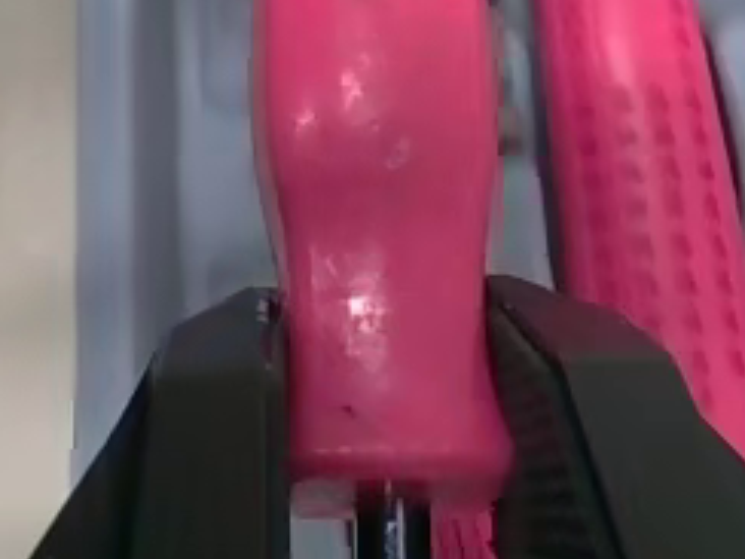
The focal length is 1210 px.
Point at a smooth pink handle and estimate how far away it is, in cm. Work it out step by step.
Location: (370, 35)
Opposite edges: (253, 64), (494, 58)
Span in pixels = √((494 − 253)² + (64 − 58)²) = 241 px
True span ≈ 2.0 cm
Depth = focal length × true span ÷ span in pixels = 1210 × 2.0 ÷ 241 = 10.0 cm
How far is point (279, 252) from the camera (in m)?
0.096
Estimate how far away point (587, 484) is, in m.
0.068
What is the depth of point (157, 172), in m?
0.178
